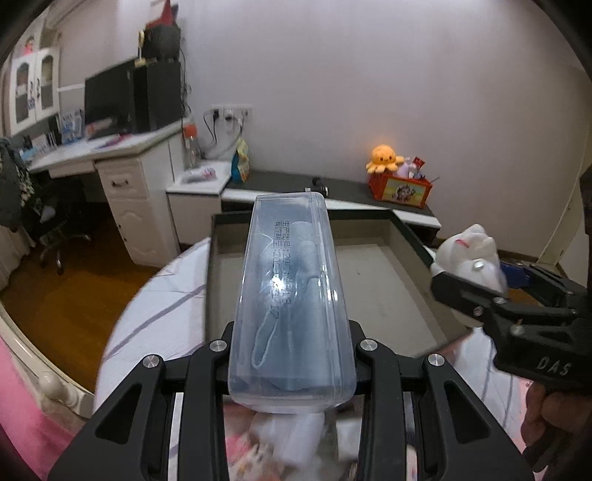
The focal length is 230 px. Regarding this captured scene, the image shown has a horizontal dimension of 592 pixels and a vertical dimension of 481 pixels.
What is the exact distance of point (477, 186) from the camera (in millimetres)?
1238

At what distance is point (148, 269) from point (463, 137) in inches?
84.26

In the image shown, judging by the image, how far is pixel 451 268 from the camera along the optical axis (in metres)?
0.130

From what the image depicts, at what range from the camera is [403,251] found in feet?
1.062

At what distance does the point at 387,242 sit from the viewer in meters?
0.361

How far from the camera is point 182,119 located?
1.049 metres

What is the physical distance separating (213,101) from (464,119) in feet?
5.079

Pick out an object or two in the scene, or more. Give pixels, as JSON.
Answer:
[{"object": "clear case", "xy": [291, 296]}]

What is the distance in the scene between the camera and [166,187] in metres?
1.022

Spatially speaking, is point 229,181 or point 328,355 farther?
point 229,181

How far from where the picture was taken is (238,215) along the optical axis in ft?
0.990

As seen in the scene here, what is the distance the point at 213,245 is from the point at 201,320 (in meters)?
0.091

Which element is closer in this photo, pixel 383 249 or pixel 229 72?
pixel 383 249

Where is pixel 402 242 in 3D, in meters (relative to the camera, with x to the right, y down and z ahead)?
(0.175, -0.001, 0.325)

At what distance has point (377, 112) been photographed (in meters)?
1.057

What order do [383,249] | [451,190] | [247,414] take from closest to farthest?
[247,414] → [383,249] → [451,190]

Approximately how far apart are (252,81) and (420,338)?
1.303 m

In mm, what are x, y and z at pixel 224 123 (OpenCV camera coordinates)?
(-376, -689, 1140)
